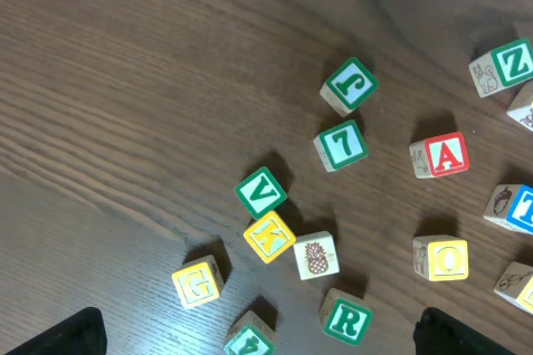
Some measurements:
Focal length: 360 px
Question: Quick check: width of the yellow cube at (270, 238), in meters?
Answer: 0.031m

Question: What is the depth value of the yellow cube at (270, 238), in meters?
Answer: 0.277m

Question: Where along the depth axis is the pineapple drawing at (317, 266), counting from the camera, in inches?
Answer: 10.9in

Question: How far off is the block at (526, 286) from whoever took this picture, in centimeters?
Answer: 27.3cm

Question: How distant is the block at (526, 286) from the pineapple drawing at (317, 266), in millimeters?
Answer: 159mm

